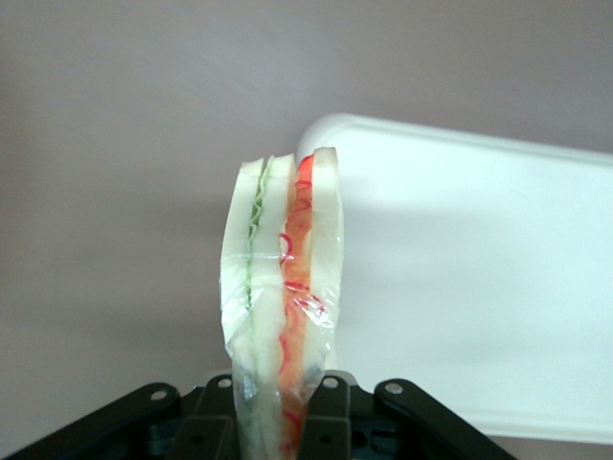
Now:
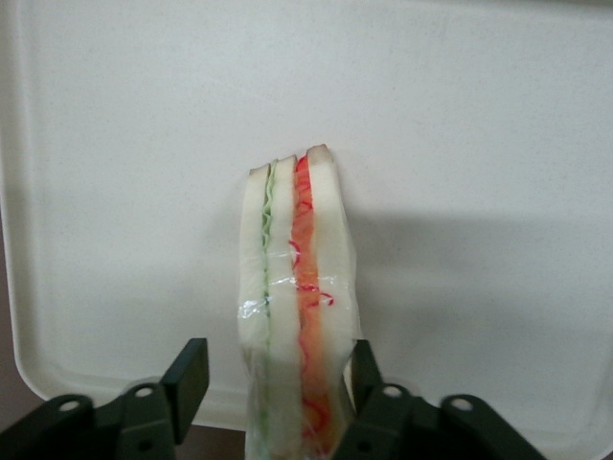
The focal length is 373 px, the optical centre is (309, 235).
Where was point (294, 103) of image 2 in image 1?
[489, 220]
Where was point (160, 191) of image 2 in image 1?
[393, 273]
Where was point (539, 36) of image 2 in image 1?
out of view
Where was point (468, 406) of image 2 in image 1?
on the gripper
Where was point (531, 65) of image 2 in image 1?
out of view
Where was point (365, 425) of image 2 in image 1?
on the gripper
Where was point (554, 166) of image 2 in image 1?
out of view
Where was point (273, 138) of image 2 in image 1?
[473, 241]
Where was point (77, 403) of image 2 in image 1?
on the gripper
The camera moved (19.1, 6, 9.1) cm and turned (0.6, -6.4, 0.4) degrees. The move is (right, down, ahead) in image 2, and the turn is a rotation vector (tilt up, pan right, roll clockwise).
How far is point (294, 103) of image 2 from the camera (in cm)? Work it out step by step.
Same point in image 1: (489, 220)
Lens distortion: small
Without the rotation = (489, 220) rotated by (-0.6, 6.4, -0.4) degrees = (543, 222)
Parallax in x = 543 - 294 = 249 px
Pixels from centre = 543 - 309 = 234 px
Depth = (focal length * move right - pixels from centre * move ahead) / parallax = (373 * 19.1 - 234 * 9.1) / 249 = (7124.3 - 2129.4) / 249 = 4994.9 / 249 = 20.1 cm
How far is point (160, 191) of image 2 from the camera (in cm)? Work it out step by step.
Same point in image 1: (393, 273)
Lens distortion: small
Without the rotation = (393, 273) rotated by (-0.6, 6.4, -0.4) degrees = (439, 277)
Parallax in x = 439 - 160 = 279 px
Pixels from centre = 439 - 309 = 130 px
Depth = (focal length * move right - pixels from centre * move ahead) / parallax = (373 * 19.1 - 130 * 9.1) / 279 = (7124.3 - 1183) / 279 = 5941.3 / 279 = 21.3 cm
